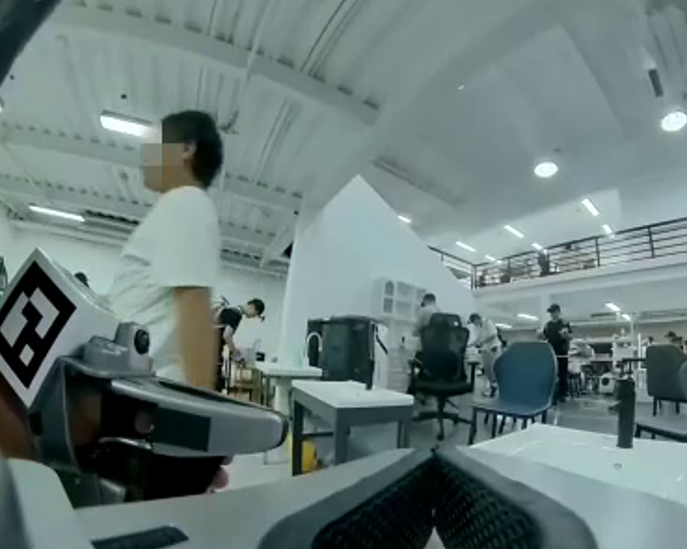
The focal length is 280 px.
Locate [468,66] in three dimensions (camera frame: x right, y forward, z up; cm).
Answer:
(64.5, 139.7, 128.4)

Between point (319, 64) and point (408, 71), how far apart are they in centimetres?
64.4

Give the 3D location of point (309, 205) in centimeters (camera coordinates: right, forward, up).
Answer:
(-43.7, 369.7, 86.7)

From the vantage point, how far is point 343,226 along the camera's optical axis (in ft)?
13.075

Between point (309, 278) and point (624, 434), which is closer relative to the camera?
point (624, 434)

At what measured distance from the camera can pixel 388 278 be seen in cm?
433.0

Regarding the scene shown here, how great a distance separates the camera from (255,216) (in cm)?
468.3

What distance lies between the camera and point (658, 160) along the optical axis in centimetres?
306.3

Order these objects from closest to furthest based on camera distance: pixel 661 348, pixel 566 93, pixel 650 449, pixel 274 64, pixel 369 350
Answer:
1. pixel 650 449
2. pixel 661 348
3. pixel 274 64
4. pixel 369 350
5. pixel 566 93

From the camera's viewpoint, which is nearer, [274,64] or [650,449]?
[650,449]

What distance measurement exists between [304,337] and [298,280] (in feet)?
2.204

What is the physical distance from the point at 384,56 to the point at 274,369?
99.52 inches

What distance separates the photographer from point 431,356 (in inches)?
100.97

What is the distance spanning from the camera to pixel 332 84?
2084 mm

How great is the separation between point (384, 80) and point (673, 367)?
2.947 m

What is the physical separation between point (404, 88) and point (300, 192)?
223.8 centimetres

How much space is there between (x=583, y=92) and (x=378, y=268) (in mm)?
4595

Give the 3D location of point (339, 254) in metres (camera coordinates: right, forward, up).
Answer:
(-0.053, 3.880, 0.274)

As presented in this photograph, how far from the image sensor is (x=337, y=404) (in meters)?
1.140

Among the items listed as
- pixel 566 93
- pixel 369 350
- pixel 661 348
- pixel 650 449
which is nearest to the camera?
pixel 650 449

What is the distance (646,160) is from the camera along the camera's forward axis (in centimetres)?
326.3

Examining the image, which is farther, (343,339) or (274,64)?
(343,339)

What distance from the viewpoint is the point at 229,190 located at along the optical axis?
3611 millimetres
